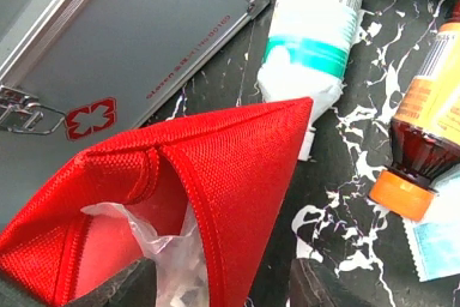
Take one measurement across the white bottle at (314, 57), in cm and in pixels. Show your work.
Real size ≈ 4.3 cm
Edge pixels: (266, 47), (347, 65)
Size in pixels = sqrt((347 - 266)^2 + (65 - 47)^2) = 83 px
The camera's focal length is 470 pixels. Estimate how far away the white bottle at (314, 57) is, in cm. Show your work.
Depth = focal length * real size / size in pixels = 470 * 4.3 / 83 = 24.3 cm
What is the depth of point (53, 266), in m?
0.17
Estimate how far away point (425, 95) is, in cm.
21.1
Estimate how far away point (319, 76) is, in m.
0.23
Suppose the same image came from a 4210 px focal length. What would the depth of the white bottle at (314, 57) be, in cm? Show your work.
Depth = focal length * real size / size in pixels = 4210 * 4.3 / 83 = 218.1 cm
